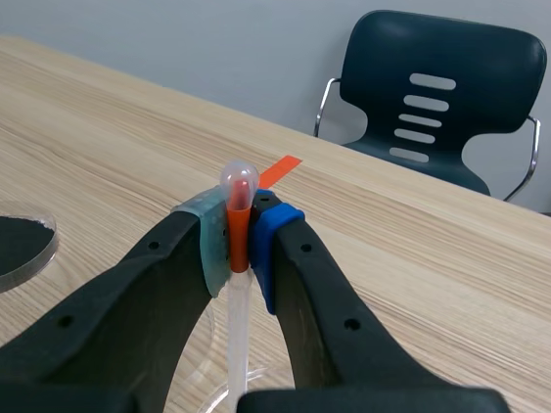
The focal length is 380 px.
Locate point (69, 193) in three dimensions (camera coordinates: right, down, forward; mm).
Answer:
(-179, -12, 333)

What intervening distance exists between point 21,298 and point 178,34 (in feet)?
2.774

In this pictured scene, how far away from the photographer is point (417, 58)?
868 mm

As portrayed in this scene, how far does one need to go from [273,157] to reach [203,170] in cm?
8.0

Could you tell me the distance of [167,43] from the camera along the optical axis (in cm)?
94.3

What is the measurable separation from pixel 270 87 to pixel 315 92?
0.124 m

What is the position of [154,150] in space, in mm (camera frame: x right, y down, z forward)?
(-128, -60, 405)

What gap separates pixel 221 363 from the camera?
8.63 inches

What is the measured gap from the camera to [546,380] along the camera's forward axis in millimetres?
229

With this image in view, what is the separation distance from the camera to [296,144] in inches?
17.49

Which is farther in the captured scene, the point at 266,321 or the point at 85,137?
the point at 85,137

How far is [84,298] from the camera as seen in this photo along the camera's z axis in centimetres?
6.8

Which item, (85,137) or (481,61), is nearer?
(85,137)

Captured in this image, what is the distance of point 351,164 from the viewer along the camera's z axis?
416 millimetres

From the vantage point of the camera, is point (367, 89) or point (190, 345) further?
point (367, 89)

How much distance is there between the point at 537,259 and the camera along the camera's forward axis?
31.7cm

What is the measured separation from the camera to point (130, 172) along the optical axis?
36.7 centimetres

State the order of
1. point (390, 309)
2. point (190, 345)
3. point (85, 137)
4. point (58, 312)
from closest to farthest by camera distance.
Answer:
point (58, 312) → point (190, 345) → point (390, 309) → point (85, 137)

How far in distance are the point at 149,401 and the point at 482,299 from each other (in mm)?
265

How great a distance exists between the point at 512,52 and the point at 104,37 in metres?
0.941

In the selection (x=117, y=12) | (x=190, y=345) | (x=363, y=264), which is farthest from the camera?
(x=117, y=12)

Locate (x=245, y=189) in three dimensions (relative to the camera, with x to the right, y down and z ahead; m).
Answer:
(-0.008, -0.005, 0.103)

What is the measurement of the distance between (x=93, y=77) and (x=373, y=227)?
0.474m
